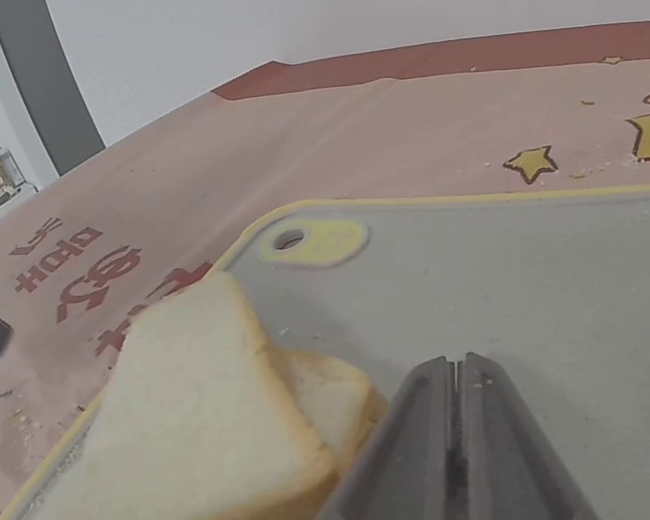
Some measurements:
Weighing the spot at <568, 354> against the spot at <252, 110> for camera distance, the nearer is the spot at <568, 354>.
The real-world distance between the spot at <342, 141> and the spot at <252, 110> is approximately 15.8 cm.
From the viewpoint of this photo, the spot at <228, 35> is 55.3 cm away.
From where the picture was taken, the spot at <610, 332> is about 8.8 cm away.
